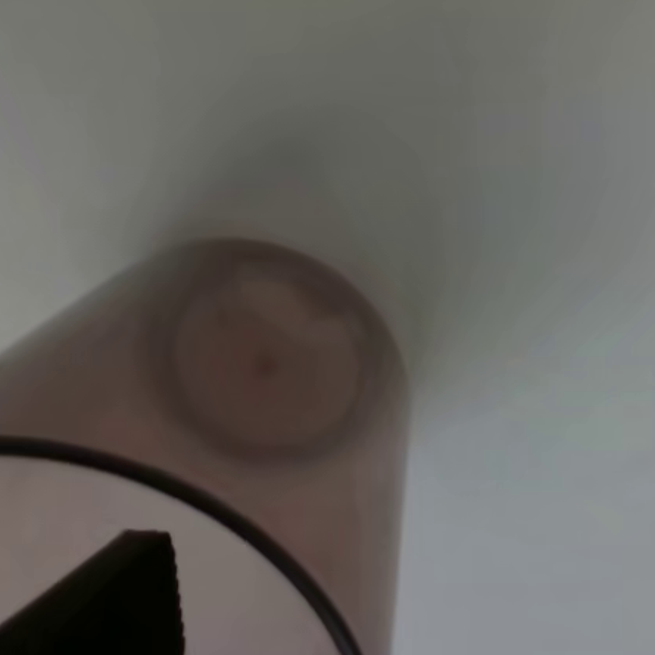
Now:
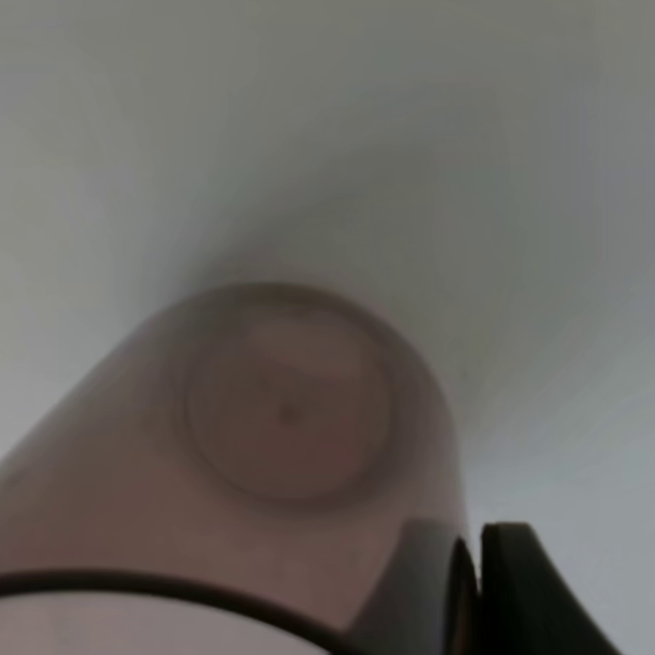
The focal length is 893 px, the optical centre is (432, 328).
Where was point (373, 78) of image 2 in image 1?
[327, 65]
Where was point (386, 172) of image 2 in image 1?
[342, 152]
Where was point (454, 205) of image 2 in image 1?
[405, 181]
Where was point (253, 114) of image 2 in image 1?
[218, 99]
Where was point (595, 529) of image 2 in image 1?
[544, 478]
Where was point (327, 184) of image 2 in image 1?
[288, 164]
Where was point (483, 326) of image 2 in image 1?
[436, 292]
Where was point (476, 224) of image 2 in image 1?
[426, 198]
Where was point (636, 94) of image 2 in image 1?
[567, 76]
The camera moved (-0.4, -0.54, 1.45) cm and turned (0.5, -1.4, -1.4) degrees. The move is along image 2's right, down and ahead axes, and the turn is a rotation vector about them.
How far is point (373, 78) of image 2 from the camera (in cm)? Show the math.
Match in image 1: (327, 65)
Lens distortion: small
With the camera's turn undone = (327, 65) rotated by (-0.5, 1.4, 1.4) degrees = (356, 72)
Parallax in x = 356 - 373 = -17 px
Pixels from centre = 356 - 432 = -76 px
Depth = (focal length × move right - pixels from centre × move ahead) / parallax = (893 × (-0.4) - (-76) × 1.45) / (-17) = (-357.2 - (-110.2)) / (-17) = -247 / (-17) = 14.5 cm
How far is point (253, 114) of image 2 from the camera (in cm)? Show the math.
Match in image 1: (218, 99)
Lens distortion: small
With the camera's turn undone = (218, 99) rotated by (-0.5, 1.4, 1.4) degrees = (247, 104)
Parallax in y = 104 - 114 = -10 px
Pixels from centre = 104 - 328 = -224 px
Depth = (focal length × move down - pixels from centre × move ahead) / parallax = (893 × (-0.54) - (-224) × 1.45) / (-10) = (-482.22 - (-324.8)) / (-10) = -157.42 / (-10) = 15.7 cm
